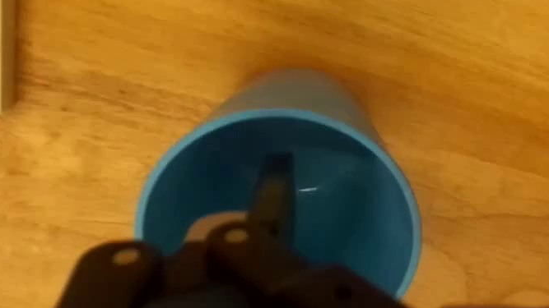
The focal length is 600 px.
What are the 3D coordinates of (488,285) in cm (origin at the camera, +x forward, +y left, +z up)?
(26.8, -9.7, -6.0)

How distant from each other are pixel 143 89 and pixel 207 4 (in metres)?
0.043

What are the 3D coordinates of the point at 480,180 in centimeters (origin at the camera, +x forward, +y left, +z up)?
(24.8, -8.7, -1.1)

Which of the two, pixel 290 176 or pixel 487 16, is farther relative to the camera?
pixel 487 16

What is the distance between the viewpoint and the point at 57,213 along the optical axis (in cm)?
27.2

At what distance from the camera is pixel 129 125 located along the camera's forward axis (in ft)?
0.830

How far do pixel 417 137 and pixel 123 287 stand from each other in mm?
165

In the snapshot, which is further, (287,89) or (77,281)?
(287,89)

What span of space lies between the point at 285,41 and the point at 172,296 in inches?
5.54

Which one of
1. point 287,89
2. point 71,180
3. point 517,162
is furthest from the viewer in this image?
point 71,180

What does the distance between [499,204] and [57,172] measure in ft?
0.609

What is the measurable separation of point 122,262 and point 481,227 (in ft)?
0.620

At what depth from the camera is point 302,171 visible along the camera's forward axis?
250mm

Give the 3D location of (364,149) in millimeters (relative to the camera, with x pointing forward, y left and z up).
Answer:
(242, -36, 2)

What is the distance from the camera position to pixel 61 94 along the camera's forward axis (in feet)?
0.822

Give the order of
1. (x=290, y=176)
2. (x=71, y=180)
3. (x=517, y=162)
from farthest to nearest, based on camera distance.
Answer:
(x=71, y=180)
(x=517, y=162)
(x=290, y=176)

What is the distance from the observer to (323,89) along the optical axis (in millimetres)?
203

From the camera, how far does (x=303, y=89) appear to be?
0.192 meters

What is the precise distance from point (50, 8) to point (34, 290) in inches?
5.02

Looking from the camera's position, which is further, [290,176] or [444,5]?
[444,5]

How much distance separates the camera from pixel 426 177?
250 mm

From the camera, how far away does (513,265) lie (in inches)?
10.35

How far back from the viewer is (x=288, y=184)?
14.0cm
